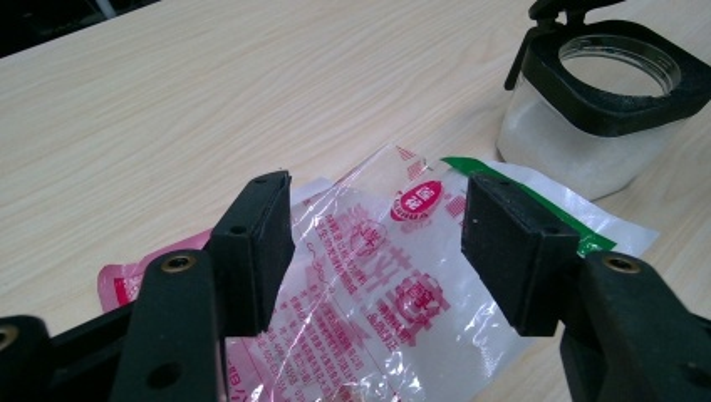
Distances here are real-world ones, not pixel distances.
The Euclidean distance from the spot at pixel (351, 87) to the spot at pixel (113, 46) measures 10.7 inches.
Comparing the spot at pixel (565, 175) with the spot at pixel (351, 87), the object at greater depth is the spot at pixel (351, 87).
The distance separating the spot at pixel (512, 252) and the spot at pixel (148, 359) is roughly 2.9 inches.
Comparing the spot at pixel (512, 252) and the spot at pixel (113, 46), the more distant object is the spot at pixel (113, 46).
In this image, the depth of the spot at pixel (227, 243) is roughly 2.9 inches.
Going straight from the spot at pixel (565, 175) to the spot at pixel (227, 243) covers 8.0 inches.
